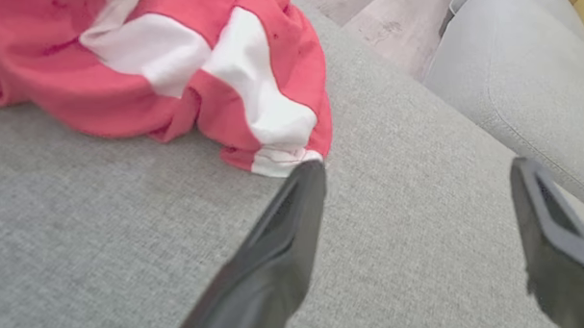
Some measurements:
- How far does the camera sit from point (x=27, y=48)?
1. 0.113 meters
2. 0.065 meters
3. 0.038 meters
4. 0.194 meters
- 4
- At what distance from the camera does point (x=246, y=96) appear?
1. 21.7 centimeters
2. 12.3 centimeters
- 1
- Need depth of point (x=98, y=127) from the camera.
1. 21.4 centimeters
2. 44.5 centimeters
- 1
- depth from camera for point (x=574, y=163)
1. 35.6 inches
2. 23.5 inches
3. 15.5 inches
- 2
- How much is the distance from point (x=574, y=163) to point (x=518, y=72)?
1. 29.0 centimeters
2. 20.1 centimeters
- 2
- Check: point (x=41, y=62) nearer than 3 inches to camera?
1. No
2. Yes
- 1
